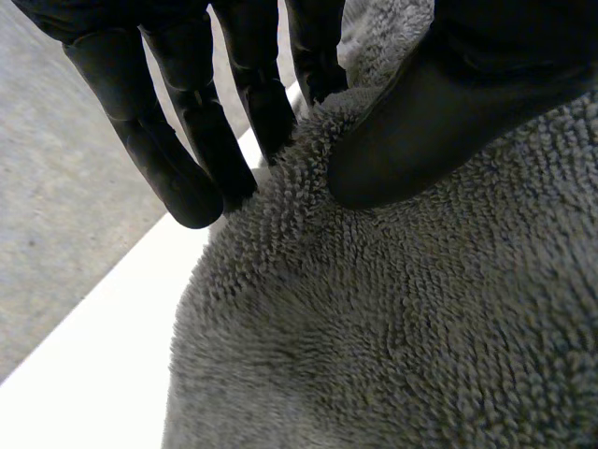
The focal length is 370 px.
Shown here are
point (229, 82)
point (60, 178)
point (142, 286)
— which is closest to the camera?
point (142, 286)

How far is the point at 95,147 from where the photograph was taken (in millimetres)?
517

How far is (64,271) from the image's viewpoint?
1.668 feet

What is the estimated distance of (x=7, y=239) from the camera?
0.470 meters

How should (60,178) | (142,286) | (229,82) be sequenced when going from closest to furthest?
(142,286), (60,178), (229,82)

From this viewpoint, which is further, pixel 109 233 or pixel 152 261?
pixel 109 233

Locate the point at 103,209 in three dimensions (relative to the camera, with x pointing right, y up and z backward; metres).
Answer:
(-0.285, 0.027, -0.529)

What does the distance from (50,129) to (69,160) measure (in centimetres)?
4.4

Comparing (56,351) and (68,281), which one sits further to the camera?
(68,281)

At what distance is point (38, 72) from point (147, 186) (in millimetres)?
196

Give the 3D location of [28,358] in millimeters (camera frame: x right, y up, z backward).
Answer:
(-357, -173, -478)

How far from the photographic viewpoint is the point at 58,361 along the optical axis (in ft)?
1.333

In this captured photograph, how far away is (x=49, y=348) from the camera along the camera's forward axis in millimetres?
457

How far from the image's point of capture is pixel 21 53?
0.463 m

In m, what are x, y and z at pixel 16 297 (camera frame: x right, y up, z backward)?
(-0.375, -0.093, -0.480)

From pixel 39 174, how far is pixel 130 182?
0.112 m

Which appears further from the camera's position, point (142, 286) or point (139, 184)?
point (139, 184)

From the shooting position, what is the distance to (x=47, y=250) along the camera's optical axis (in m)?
0.495

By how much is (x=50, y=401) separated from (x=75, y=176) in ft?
0.972

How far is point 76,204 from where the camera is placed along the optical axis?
510mm

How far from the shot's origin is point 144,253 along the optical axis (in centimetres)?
50.0

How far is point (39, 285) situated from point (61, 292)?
0.027m

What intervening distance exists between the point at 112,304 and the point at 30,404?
12.0cm
